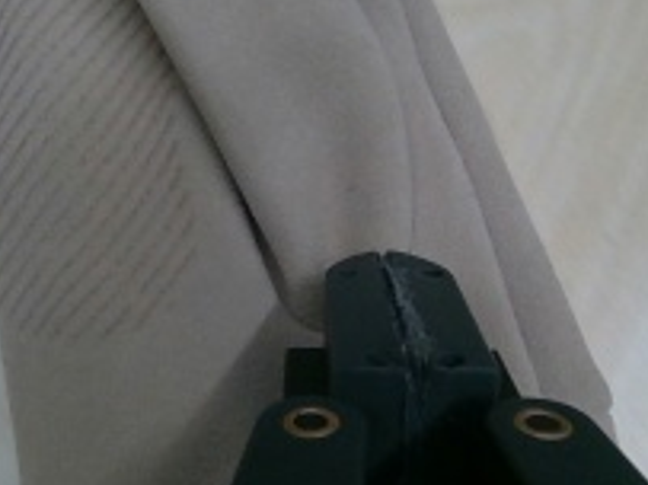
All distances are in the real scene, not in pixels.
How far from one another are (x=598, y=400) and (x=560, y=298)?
1.8 cm

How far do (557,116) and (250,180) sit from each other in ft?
0.233

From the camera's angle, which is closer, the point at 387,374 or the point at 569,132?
the point at 387,374

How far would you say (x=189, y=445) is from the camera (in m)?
0.090

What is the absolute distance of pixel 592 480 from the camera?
6.2 cm

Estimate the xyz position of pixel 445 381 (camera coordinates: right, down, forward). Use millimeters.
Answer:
(13, 15, 76)

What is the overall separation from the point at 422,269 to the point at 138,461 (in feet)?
0.149

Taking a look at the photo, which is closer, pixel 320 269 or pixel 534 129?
pixel 320 269

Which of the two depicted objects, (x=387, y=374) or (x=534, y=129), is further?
(x=534, y=129)

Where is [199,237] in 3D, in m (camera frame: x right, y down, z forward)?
(-0.018, -0.001, 0.103)

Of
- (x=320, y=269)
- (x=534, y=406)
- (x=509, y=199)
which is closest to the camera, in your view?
(x=534, y=406)

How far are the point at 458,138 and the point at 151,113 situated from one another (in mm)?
52

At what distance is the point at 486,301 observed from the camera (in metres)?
0.104

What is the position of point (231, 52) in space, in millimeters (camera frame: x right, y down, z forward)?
(-15, -32, 117)

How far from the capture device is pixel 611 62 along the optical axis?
15.1cm

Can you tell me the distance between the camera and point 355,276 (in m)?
0.096

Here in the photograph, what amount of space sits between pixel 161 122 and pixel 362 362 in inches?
2.27

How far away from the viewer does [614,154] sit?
0.141m

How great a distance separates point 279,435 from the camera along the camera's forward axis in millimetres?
68

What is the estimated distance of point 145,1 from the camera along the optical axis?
0.393ft

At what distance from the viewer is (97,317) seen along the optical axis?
95 millimetres

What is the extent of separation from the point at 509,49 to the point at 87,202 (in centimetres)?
9.4

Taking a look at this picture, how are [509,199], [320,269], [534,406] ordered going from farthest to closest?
[509,199] > [320,269] > [534,406]
